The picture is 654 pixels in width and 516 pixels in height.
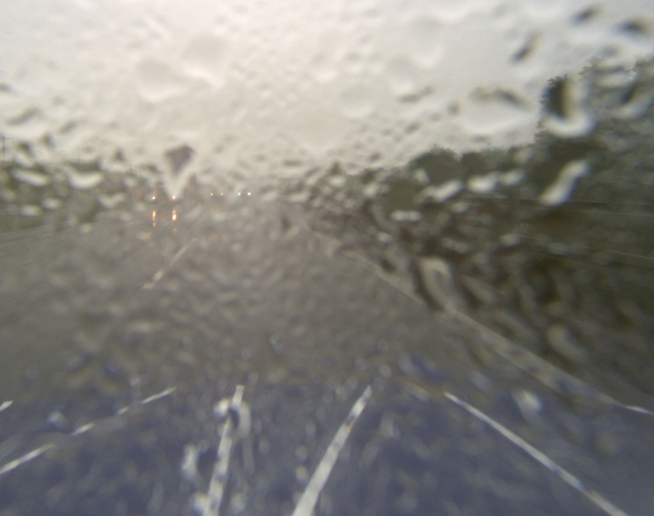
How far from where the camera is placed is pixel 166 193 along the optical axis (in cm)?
3257

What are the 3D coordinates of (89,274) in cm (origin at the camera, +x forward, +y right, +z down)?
(710, -477, 39)

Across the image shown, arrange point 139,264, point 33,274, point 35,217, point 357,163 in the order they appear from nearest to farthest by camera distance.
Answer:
point 357,163, point 33,274, point 139,264, point 35,217

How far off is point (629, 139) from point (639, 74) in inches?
202

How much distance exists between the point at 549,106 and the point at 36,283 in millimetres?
45103

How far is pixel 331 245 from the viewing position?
11.1m

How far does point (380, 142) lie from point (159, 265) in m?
6.44

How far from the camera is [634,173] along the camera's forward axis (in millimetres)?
34972

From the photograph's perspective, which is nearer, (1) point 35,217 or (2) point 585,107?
(1) point 35,217

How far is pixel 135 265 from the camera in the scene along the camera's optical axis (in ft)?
25.9

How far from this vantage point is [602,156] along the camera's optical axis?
119 ft

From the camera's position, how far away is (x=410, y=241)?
1069 centimetres

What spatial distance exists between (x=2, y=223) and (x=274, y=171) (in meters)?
20.2

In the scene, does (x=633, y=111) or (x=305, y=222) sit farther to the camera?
(x=633, y=111)

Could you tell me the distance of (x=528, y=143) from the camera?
4428 cm

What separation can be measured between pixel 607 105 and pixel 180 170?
3881 centimetres

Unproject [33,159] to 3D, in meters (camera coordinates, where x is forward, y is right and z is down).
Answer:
(27.67, -24.91, -8.01)

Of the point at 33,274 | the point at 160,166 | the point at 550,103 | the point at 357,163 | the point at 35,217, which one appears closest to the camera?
the point at 357,163

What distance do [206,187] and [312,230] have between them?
11.8 m

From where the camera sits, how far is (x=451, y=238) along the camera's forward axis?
8301mm

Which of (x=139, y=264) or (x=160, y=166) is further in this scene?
(x=160, y=166)

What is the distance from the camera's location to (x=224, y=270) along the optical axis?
7.12 meters

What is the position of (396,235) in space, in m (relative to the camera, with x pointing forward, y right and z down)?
(11.97, 1.83, -0.73)
